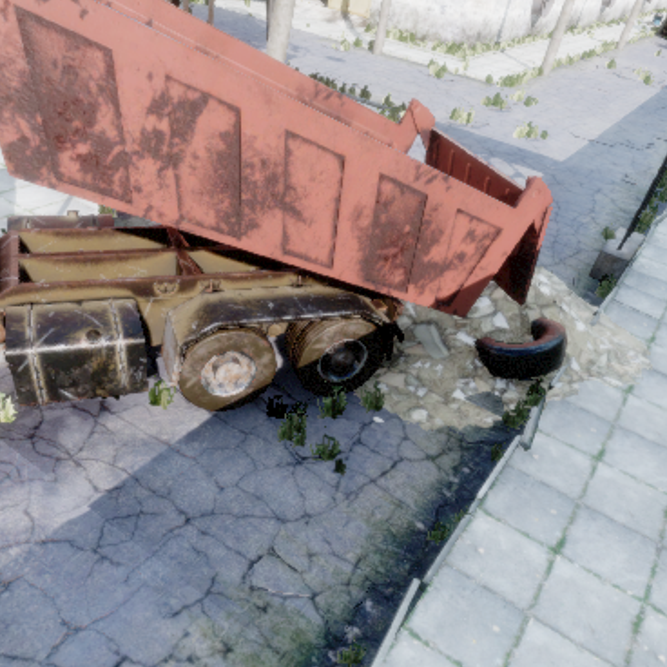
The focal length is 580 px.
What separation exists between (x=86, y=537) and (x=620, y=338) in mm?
9570

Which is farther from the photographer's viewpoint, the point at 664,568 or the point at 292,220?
the point at 664,568

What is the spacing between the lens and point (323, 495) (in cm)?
672

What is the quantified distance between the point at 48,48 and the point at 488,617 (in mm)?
6393

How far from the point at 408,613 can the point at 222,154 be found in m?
4.80

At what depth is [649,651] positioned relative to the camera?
5.71m

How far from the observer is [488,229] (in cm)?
732

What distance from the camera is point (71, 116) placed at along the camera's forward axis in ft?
16.2

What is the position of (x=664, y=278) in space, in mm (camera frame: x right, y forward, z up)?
(7268, 13593, 1094)

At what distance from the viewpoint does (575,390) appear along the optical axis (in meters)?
9.30

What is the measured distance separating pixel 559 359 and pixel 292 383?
4.01 m

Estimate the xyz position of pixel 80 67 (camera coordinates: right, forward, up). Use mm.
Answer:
(-1984, 4779, 2023)

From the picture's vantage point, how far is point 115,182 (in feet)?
17.5

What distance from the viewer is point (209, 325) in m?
6.74

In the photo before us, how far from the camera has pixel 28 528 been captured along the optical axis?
566 cm

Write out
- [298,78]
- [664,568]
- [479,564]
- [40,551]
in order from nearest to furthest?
[40,551] → [479,564] → [664,568] → [298,78]

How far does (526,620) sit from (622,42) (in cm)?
4776

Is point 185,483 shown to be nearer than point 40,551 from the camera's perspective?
No

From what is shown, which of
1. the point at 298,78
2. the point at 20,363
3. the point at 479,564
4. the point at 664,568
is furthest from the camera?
the point at 298,78

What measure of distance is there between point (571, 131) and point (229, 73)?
2100 cm

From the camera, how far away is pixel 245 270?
26.4 ft

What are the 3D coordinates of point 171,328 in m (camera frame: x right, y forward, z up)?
(-1.98, 7.02, 0.02)

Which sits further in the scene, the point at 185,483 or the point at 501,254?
the point at 501,254
